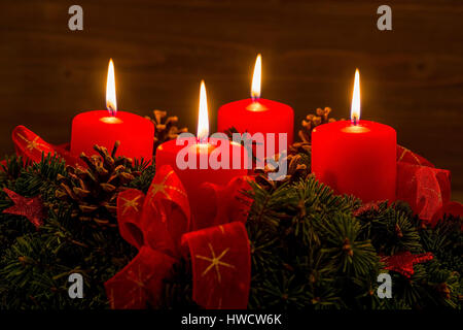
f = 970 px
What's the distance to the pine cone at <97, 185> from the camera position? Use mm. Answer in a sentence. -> That's 637mm.
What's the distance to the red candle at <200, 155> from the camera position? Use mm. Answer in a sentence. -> That's 636mm.
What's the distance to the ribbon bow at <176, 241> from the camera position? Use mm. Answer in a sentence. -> That's 630mm.
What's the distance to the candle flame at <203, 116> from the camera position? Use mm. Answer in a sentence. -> That's 675mm.
